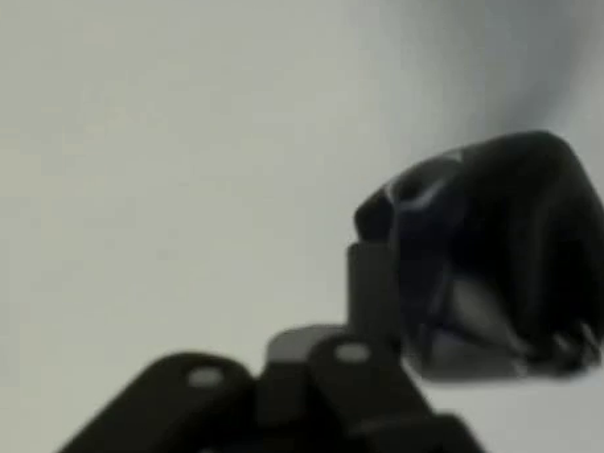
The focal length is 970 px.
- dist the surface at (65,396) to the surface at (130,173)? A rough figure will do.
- Close to 7 cm.
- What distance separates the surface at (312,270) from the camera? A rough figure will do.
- It's about 28 cm away.
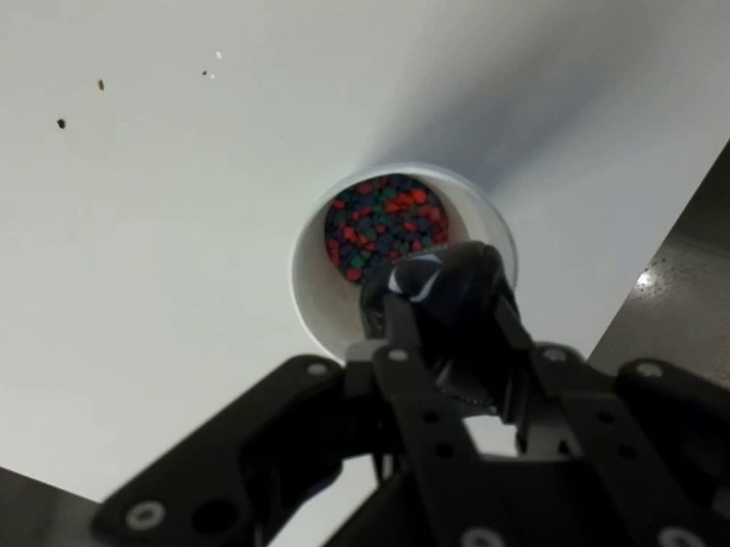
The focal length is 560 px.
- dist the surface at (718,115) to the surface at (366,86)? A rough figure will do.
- Close to 20 cm.
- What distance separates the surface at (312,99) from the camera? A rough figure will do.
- It's about 31 cm away.
